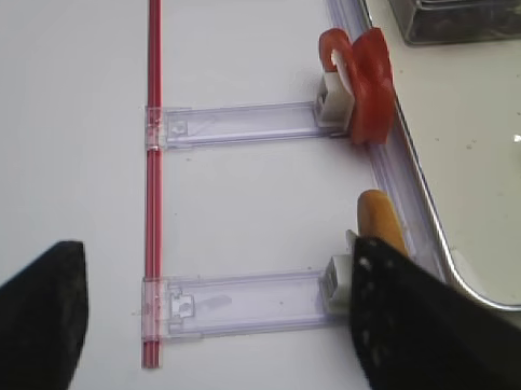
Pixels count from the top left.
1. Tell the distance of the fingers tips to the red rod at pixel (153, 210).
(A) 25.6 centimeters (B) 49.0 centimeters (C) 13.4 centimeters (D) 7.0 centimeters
A
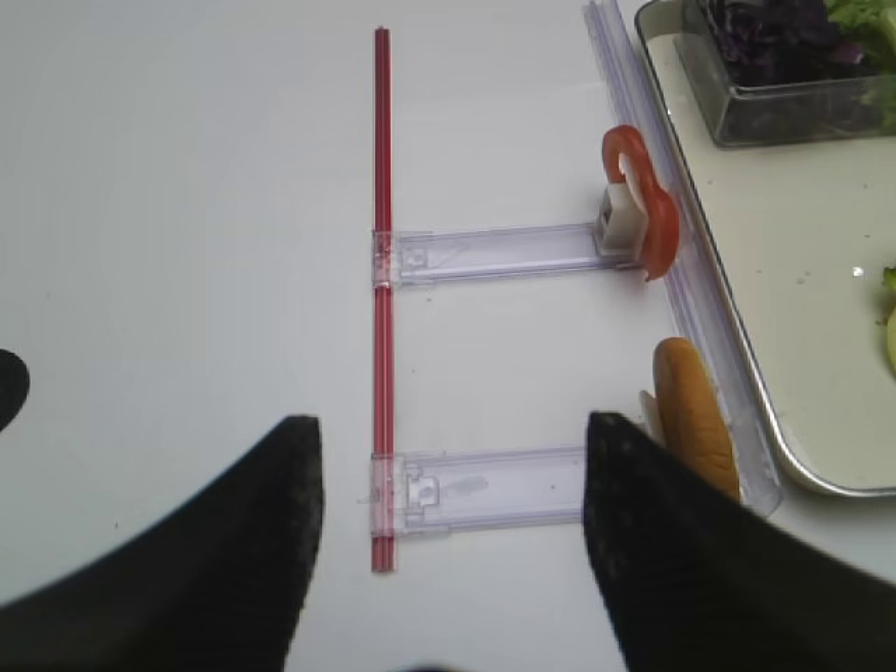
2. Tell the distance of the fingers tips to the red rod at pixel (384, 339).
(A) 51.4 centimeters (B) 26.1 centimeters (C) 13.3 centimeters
B
